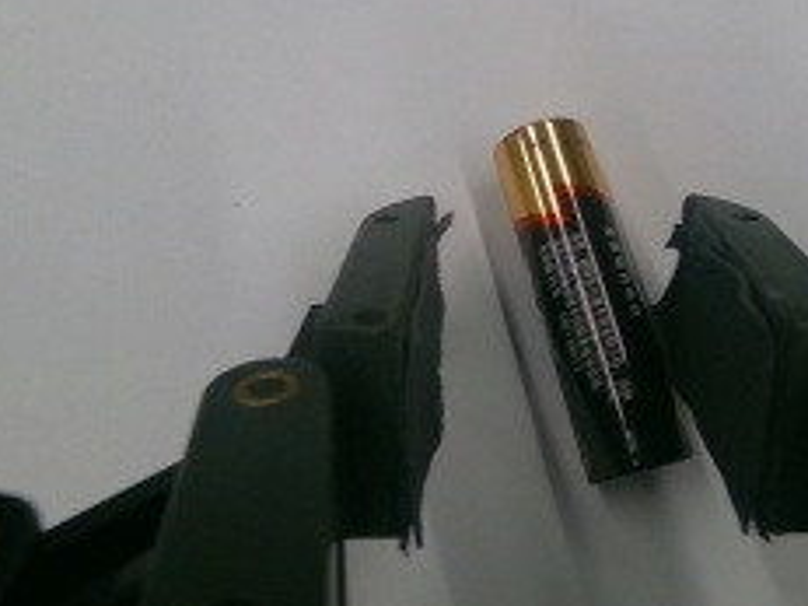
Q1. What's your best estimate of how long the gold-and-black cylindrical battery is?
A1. The longest visible dimension of the gold-and-black cylindrical battery is 0.049 m.

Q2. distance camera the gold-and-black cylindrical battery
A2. The z-distance from the camera to the gold-and-black cylindrical battery is 0.101 m.

